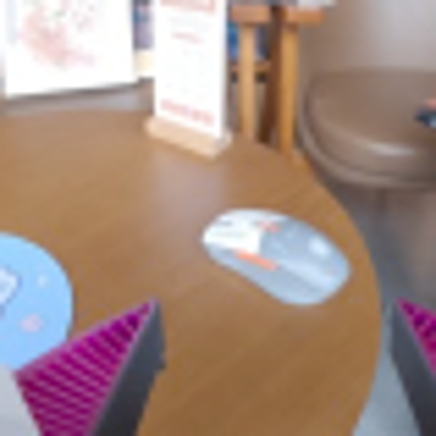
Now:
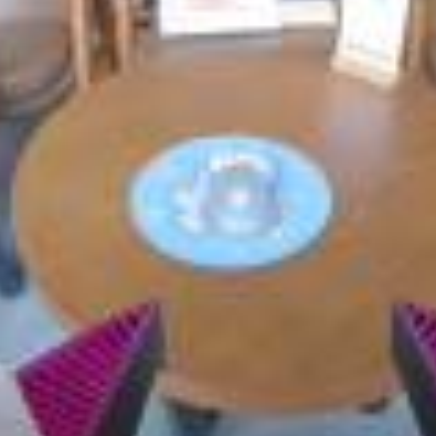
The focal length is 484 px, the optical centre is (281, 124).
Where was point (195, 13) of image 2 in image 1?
[41, 70]
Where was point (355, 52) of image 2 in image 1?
[172, 112]
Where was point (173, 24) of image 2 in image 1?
[17, 83]
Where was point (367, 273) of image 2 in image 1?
out of view
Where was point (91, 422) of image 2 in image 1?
on the gripper
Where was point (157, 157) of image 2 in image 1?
out of view
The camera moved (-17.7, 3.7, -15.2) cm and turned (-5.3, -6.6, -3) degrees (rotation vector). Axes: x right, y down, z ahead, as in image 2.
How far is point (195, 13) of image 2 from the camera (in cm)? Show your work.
Match in image 1: (41, 70)
Lens distortion: too large to triangulate
Depth by eye ~ 108.4 cm
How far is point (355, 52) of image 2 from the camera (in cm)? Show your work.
Match in image 1: (172, 112)
Lens distortion: small
Corrected for the turn = (172, 112) rotated by (5.3, 6.6, 3) degrees = (231, 63)
Shift in x = 231 - 355 = -124 px
Pixels from centre = 231 - 281 = -50 px
Depth = (focal length * move right - pixels from centre * move ahead) / shift = (484 * (-17.7) - (-50) * (-15.2)) / (-124) = (-8566.8 - 760) / (-124) = -9326.8 / (-124) = 75.2 cm
